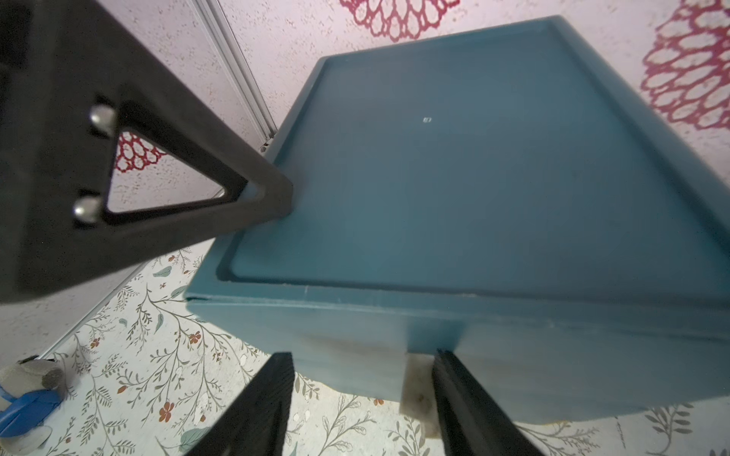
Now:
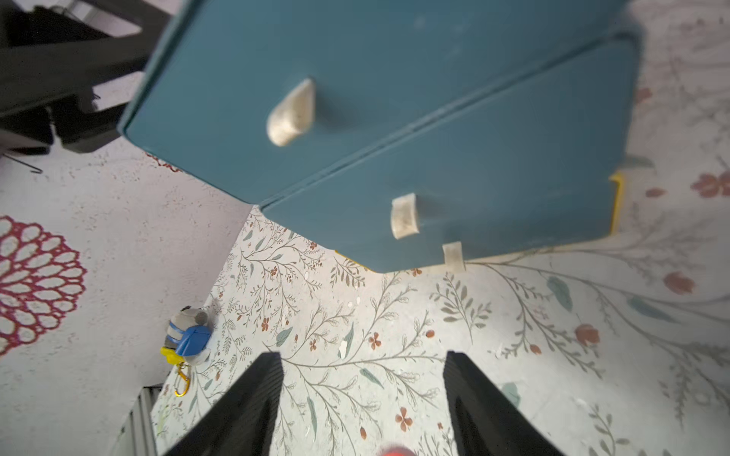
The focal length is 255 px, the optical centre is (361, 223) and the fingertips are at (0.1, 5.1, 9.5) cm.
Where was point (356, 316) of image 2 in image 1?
[302, 436]
